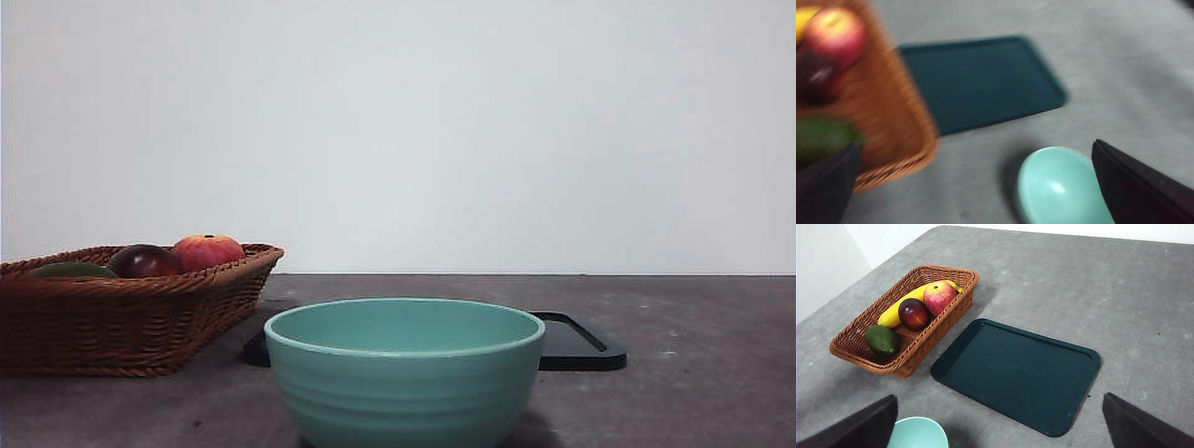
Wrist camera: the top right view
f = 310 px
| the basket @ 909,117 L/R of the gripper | left |
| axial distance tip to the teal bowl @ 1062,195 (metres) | 0.22 |
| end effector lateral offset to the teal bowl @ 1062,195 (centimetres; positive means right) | 11 |
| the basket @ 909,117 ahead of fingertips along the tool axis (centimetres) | 22 |
